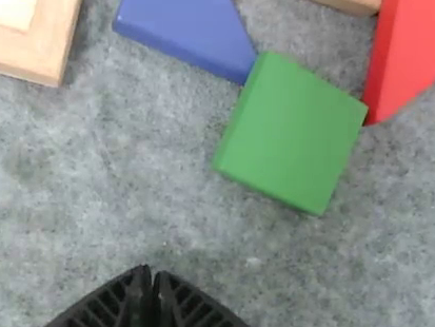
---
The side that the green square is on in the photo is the right.
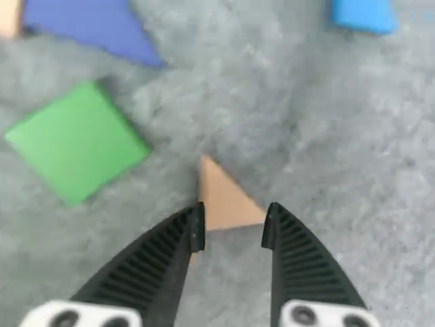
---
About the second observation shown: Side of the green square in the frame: left.
